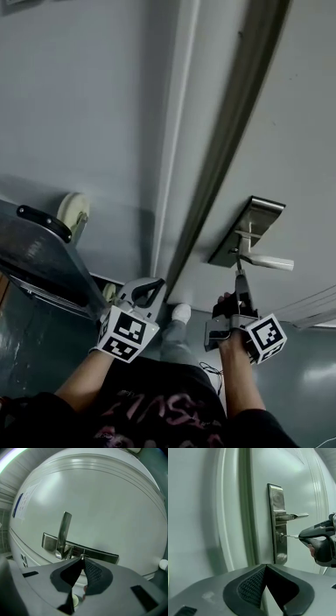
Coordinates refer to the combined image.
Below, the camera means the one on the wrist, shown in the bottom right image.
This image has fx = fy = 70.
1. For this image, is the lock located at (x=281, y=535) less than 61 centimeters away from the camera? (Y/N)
Y.
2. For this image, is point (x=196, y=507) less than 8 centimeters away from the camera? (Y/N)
N.
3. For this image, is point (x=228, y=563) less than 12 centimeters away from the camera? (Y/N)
N.
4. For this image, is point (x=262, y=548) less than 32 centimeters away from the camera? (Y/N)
Y.
